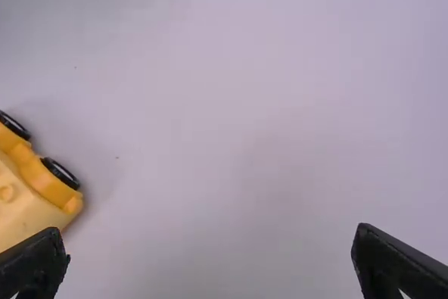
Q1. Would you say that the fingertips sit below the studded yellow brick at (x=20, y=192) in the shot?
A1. Yes.

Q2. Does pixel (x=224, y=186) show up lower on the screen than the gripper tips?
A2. No.

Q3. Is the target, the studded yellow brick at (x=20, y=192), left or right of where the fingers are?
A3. I'm going with left.

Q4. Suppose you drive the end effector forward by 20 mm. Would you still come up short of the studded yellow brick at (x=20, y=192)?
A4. Yes.

